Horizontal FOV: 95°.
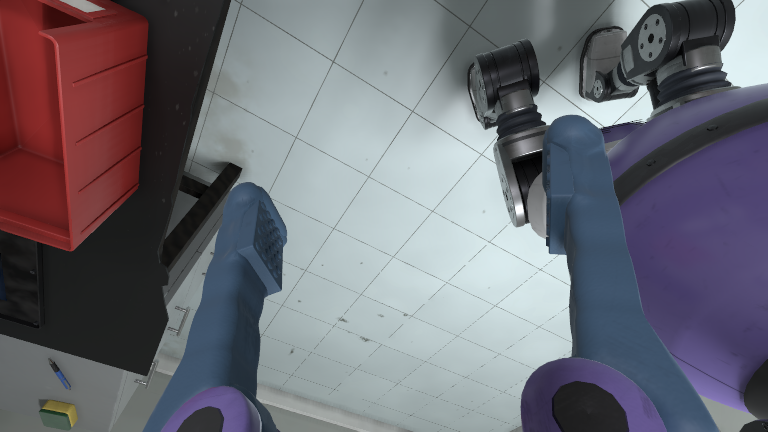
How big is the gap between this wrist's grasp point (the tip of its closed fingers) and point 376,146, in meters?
1.134

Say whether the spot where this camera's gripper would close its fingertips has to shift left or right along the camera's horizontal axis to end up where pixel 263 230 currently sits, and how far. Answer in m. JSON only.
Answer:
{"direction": "left", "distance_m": 0.048}

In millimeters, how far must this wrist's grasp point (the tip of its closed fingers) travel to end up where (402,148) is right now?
1135

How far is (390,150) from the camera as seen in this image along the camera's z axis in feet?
4.106

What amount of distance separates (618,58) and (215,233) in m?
1.348

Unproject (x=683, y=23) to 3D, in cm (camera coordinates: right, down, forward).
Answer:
(57.4, -36.9, 67.5)

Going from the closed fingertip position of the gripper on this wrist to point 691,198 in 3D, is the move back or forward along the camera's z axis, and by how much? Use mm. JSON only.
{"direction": "forward", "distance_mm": 191}

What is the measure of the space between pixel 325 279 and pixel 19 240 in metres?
1.174

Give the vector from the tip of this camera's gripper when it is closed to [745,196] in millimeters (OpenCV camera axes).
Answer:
(299, -4, 162)

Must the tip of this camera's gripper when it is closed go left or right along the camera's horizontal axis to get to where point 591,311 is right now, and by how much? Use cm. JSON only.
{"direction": "right", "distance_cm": 3.2}

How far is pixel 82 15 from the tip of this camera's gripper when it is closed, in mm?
348

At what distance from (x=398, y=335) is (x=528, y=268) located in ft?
2.515

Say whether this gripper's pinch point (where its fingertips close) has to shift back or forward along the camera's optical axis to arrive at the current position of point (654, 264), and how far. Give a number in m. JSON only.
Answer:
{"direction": "forward", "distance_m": 0.207}

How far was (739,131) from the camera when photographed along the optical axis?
330 mm

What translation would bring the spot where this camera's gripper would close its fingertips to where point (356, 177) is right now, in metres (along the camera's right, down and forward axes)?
(-0.109, -0.132, 1.187)

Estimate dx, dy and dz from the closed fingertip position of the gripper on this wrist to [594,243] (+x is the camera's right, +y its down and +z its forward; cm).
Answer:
(4.0, 1.9, -5.8)

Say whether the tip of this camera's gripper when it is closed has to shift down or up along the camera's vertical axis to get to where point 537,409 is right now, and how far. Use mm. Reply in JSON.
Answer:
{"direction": "down", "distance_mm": 41}

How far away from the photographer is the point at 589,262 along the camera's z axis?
7.3 centimetres

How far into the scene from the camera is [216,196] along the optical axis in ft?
3.763

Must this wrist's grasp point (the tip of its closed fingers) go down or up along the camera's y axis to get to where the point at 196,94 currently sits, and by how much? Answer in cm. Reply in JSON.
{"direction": "up", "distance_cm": 12.7}
